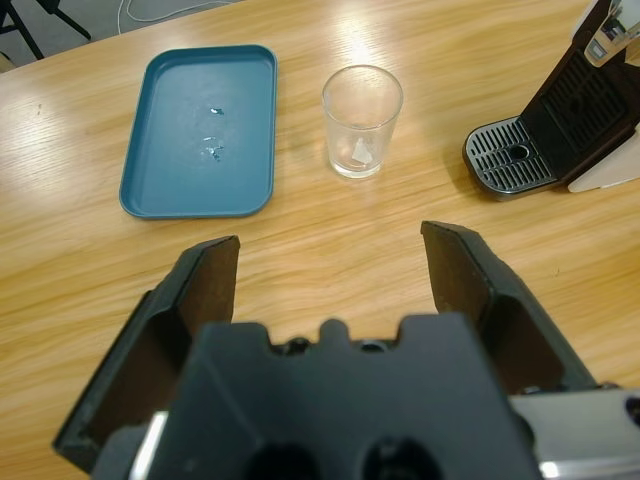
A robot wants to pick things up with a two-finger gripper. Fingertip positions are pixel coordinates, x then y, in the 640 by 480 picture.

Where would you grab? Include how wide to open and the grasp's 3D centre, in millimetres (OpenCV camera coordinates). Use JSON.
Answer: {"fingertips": [[128, 131], [150, 130]], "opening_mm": 28, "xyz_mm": [-226, -155, 359]}

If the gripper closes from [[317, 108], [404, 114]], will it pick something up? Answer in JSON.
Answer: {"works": true}

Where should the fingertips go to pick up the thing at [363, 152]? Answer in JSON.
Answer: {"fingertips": [[315, 109], [406, 115]]}

